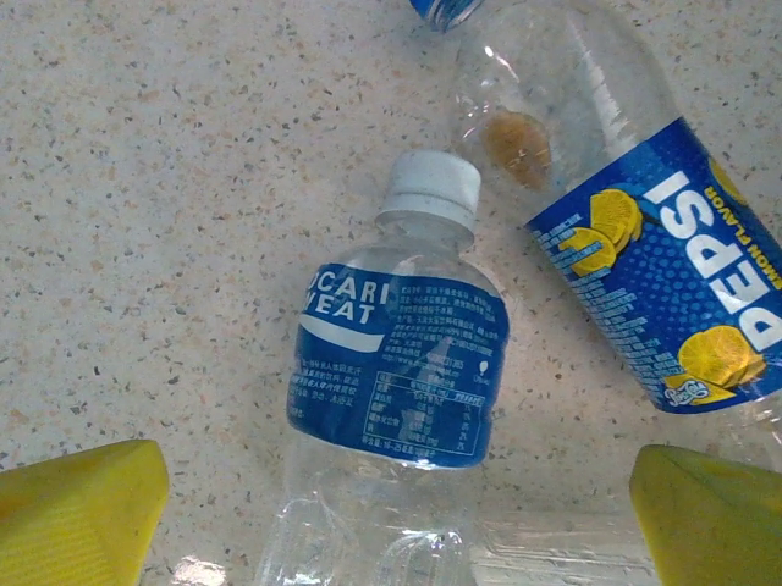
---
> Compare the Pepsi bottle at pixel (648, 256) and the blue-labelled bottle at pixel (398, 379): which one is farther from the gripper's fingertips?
the Pepsi bottle
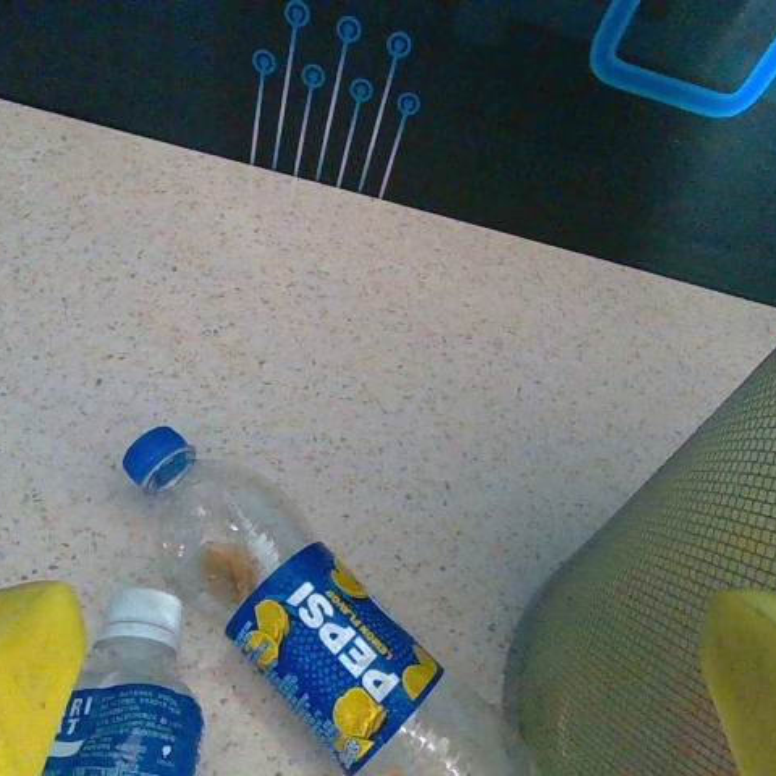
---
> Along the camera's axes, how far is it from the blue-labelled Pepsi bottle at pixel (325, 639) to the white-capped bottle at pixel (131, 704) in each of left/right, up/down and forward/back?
0.064 meters to the left, then 0.010 meters down, then 0.033 meters back
